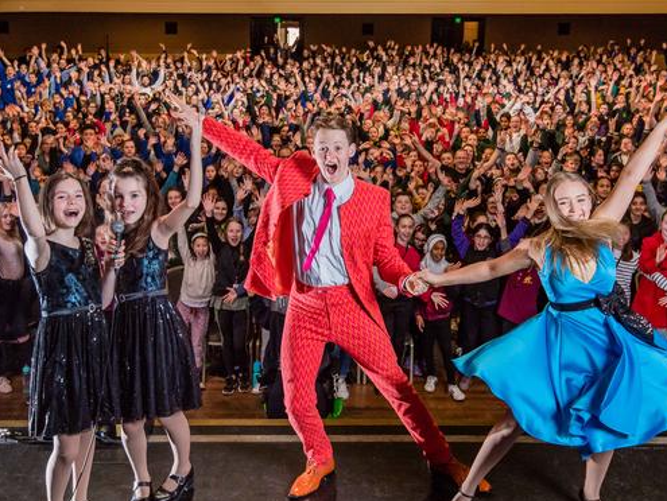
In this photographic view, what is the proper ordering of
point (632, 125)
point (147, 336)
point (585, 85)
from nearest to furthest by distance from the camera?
point (147, 336)
point (632, 125)
point (585, 85)

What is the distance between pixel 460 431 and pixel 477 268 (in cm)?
155

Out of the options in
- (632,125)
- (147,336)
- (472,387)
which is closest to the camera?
(147,336)

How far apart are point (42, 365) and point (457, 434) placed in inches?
99.8

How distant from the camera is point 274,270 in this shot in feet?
13.7

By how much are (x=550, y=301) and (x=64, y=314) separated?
225 cm

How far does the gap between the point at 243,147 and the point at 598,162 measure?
5.65 meters

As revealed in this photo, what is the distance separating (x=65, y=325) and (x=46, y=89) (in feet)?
36.3

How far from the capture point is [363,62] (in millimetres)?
19887

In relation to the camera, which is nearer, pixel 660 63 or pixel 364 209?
pixel 364 209

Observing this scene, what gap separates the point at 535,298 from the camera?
581 centimetres

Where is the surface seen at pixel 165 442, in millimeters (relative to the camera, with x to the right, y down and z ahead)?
(-981, 1117, 4638)

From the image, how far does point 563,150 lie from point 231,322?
5.05 metres

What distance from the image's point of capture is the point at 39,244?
3424mm

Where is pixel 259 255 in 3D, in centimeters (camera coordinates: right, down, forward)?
(-39, 2, 420)

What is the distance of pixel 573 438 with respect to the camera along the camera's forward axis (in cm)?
362

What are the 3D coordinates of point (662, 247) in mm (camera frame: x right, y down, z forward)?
(2388, -26, 5770)

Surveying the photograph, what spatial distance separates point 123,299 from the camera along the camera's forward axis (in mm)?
3730

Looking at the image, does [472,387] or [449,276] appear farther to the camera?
[472,387]

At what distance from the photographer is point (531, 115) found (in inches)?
460

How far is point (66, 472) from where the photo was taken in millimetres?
3643

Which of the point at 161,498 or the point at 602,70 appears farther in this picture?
the point at 602,70

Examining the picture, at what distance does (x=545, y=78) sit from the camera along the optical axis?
15.8 metres
